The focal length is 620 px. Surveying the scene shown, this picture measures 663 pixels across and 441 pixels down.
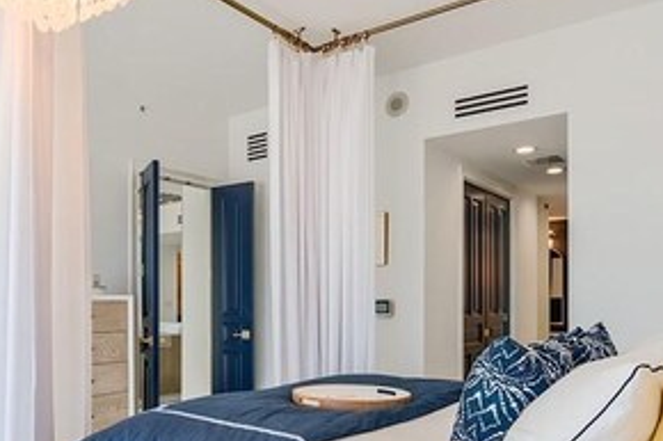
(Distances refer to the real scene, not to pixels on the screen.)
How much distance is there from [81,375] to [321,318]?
4.85ft

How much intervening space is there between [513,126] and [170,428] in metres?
3.25

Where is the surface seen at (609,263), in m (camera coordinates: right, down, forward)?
(1.51, 0.28, 3.90)

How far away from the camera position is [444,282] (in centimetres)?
478

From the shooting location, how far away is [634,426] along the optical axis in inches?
50.5

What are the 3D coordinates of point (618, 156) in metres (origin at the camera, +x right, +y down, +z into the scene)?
(1.54, -0.32, 3.95)

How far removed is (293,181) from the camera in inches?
132

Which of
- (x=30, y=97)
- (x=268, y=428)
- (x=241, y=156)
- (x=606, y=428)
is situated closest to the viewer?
(x=606, y=428)

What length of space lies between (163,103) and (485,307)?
310cm

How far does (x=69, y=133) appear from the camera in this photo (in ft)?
7.28

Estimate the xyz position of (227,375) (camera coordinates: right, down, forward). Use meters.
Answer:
(-0.86, 1.27, 4.88)

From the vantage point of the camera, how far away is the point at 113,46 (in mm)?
3885

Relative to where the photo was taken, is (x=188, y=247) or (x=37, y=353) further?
(x=188, y=247)

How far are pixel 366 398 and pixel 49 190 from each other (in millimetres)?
1324

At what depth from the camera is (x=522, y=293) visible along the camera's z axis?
6.25 metres

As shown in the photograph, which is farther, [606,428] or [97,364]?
[97,364]

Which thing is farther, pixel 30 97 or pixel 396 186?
pixel 396 186

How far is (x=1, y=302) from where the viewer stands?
6.04ft

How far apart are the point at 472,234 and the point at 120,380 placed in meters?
3.05

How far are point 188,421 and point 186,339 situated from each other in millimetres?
3579

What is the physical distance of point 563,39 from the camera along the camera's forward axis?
417 cm

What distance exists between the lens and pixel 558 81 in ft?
13.6

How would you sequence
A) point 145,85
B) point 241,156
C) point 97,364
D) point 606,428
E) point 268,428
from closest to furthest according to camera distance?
point 606,428 → point 268,428 → point 97,364 → point 145,85 → point 241,156
